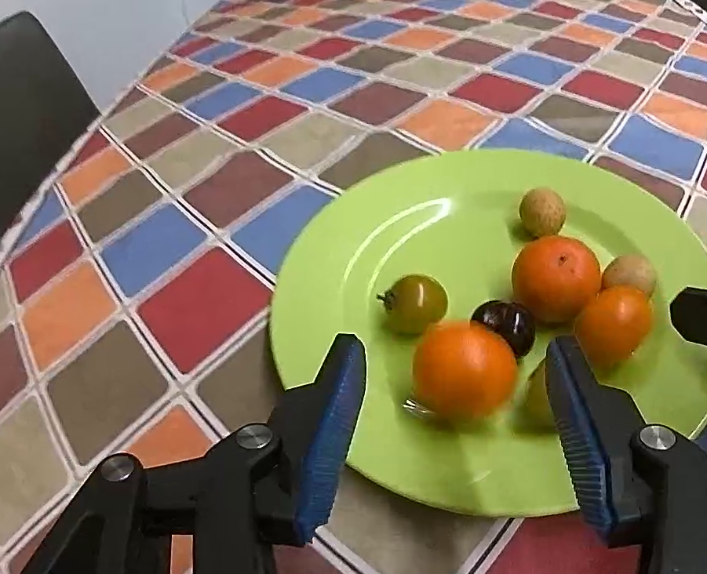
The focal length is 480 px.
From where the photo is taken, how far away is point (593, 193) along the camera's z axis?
9.87 inches

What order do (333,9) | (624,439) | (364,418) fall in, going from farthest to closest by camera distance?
1. (333,9)
2. (364,418)
3. (624,439)

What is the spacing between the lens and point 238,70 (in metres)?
0.507

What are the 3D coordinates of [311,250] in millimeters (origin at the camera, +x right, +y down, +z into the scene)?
(-22, -18, 249)

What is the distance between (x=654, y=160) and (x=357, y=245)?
22.6 centimetres

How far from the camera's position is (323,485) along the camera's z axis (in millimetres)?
86

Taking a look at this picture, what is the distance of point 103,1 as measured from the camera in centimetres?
109.0

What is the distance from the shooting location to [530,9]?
56.3 cm

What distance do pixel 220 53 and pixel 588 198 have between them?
518 mm

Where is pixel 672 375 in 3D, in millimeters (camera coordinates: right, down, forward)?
(130, 42, 168)

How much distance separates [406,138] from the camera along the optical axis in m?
0.348

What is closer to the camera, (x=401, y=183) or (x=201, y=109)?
(x=401, y=183)

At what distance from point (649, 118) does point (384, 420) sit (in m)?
0.330

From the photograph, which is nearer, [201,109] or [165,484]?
[165,484]

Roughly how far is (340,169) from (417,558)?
0.833 ft

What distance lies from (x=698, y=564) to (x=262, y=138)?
391 millimetres

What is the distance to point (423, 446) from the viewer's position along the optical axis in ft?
0.569

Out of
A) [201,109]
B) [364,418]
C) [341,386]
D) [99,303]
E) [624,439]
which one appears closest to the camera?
[624,439]

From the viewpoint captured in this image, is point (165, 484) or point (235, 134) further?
point (235, 134)

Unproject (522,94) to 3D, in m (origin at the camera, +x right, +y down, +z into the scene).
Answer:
(0.145, -0.168, 0.378)

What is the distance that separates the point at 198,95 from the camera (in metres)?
0.474

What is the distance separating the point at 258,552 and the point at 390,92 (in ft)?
1.332

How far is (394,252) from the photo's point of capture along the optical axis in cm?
25.8
